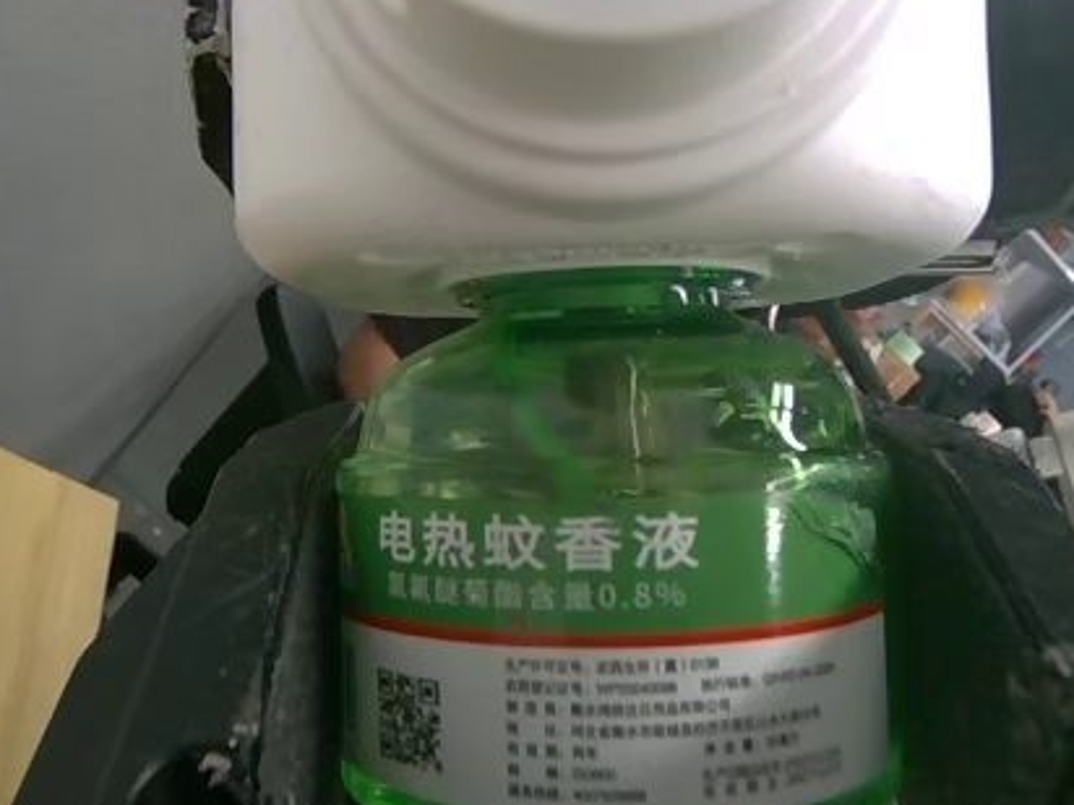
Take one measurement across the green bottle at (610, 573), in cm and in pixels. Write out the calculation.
Actual span ~ 3.9 cm
Opposite edges: (341, 578), (881, 569)
Span in the image = sqrt((881 - 341)**2 + (578 - 569)**2) = 540 px
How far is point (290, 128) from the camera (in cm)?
7.2
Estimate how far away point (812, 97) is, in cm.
6.6
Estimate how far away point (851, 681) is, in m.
0.072
